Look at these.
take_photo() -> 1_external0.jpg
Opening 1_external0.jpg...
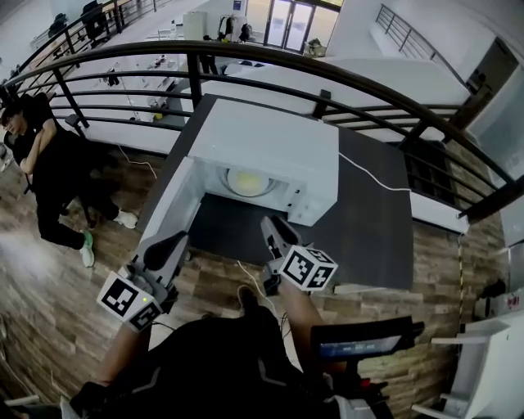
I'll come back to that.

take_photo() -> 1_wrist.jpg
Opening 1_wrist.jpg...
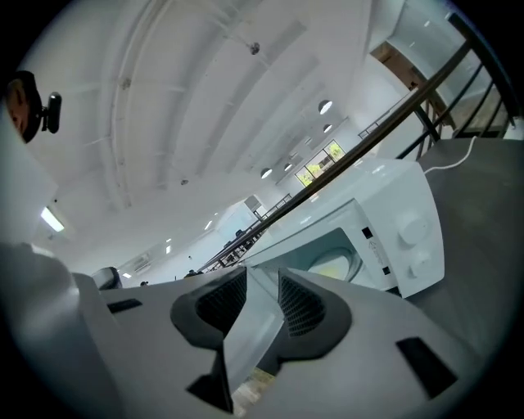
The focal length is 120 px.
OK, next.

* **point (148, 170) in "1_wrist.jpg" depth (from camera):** 98.2 inches
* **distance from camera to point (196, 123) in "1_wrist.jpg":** 101.9 inches
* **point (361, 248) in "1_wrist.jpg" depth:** 7.2 inches
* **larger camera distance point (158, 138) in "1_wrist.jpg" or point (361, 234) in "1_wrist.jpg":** Point (158, 138) in "1_wrist.jpg"
